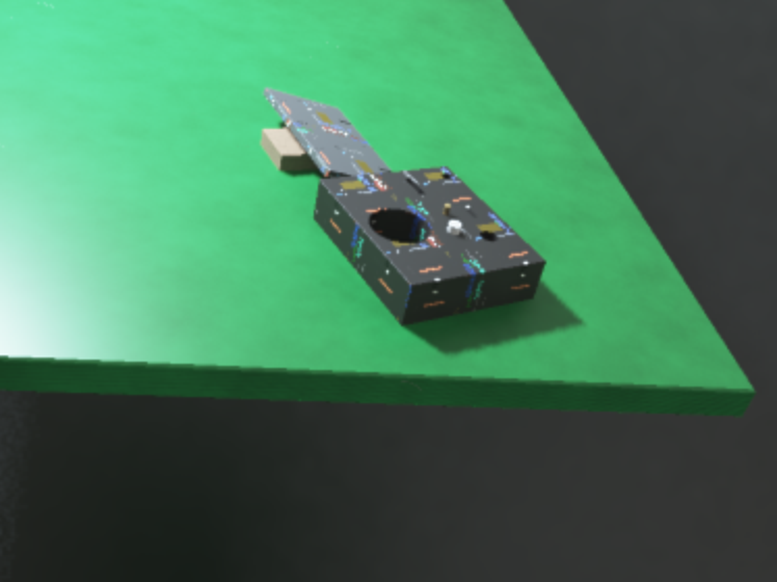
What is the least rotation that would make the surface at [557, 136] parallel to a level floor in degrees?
0°

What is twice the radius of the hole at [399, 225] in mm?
51 millimetres

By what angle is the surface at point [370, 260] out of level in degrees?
89°

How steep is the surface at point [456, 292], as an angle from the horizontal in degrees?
90°

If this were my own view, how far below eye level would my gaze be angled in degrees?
35°

